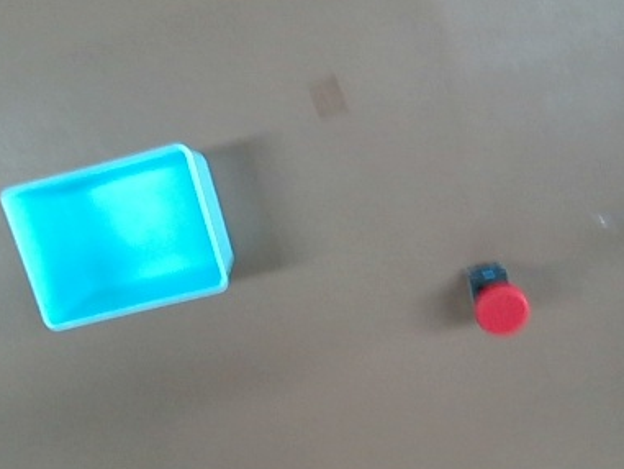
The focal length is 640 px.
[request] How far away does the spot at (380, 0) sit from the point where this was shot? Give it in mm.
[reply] Roughly 495 mm from the viewpoint.
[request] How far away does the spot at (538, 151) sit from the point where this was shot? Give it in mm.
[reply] Roughly 507 mm from the viewpoint.
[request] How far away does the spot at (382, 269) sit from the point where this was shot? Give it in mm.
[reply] Roughly 530 mm from the viewpoint.
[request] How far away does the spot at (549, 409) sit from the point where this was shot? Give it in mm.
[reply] Roughly 541 mm from the viewpoint.
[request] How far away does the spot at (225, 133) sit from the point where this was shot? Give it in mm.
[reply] Roughly 518 mm from the viewpoint.
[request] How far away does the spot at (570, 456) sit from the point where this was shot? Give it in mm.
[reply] Roughly 547 mm from the viewpoint.
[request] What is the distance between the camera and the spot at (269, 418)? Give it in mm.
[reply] Roughly 557 mm from the viewpoint.
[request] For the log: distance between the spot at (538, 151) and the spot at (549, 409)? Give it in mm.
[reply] They're about 223 mm apart.
